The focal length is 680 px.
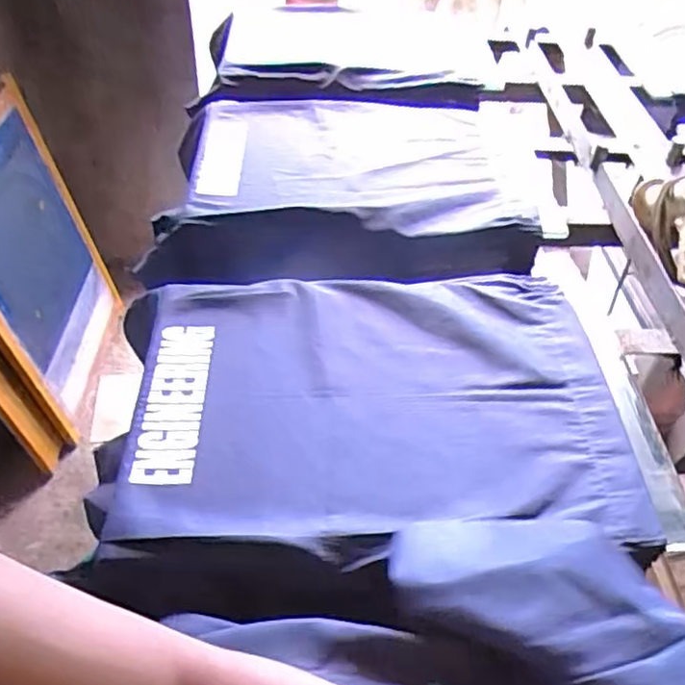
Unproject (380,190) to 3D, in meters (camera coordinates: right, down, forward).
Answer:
(0.064, -0.254, 1.133)

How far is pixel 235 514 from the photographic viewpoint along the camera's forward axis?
0.689 metres

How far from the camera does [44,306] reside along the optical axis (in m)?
1.725

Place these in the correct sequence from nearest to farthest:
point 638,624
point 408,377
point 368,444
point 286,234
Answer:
1. point 638,624
2. point 368,444
3. point 408,377
4. point 286,234

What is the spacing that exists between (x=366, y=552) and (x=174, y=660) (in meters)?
0.331

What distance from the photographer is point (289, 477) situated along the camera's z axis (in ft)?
2.389

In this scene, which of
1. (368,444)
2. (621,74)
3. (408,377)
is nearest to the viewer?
(368,444)

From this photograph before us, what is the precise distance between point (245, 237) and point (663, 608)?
2.634 feet

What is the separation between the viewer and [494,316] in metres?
0.912

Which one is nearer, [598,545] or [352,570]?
[598,545]

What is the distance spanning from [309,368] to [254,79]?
2.956 ft

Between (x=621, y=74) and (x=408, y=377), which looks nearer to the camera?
(x=408, y=377)

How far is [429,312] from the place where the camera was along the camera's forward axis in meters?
0.896

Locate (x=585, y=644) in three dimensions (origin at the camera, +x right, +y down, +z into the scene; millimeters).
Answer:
(182, 226, 493)

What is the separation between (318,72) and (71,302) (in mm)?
839

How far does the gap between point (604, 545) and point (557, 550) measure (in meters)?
0.038

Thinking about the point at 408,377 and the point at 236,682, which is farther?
the point at 408,377

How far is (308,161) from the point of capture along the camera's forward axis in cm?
121.7

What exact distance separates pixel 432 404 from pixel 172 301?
1.257 ft

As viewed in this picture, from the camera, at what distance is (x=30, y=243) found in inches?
68.27

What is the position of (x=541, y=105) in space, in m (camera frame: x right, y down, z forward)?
(0.445, -0.531, 1.493)

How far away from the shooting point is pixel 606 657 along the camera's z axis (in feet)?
1.589

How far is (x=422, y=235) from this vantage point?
3.490 feet
